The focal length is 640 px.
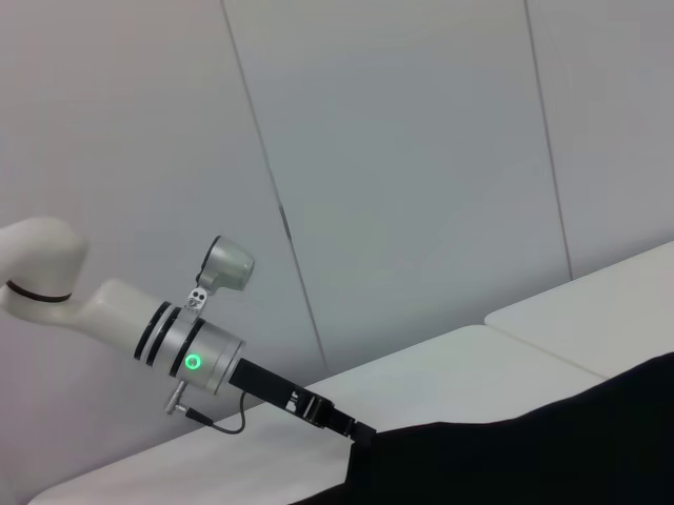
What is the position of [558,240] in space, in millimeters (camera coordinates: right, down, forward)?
(315, -20, 939)

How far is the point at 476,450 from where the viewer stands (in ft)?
1.861

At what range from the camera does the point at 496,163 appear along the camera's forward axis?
887 millimetres

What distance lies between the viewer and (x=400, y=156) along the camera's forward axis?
0.848 meters

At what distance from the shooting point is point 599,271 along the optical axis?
0.932 meters

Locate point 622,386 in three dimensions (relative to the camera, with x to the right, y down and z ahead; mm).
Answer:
(262, 125, 606)

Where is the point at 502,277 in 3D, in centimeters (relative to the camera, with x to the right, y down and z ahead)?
(23.1, 3.4, 92.8)

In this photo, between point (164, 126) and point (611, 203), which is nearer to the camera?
point (164, 126)

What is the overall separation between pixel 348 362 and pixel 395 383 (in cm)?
15.0

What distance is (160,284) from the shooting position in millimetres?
801

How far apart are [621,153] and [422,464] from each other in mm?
599

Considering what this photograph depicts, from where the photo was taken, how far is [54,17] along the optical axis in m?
0.705

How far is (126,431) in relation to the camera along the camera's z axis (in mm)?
804

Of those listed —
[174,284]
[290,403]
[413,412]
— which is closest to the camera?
[290,403]

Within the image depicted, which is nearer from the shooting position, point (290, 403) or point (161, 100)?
point (290, 403)

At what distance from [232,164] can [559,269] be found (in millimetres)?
503

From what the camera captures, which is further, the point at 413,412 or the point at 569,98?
the point at 569,98

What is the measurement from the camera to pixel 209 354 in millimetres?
535

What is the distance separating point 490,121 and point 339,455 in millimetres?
493

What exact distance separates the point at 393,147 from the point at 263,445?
16.09 inches

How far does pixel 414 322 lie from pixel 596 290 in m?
0.248

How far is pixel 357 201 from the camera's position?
846mm

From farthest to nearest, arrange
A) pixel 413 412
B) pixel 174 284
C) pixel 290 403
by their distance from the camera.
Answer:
pixel 174 284, pixel 413 412, pixel 290 403
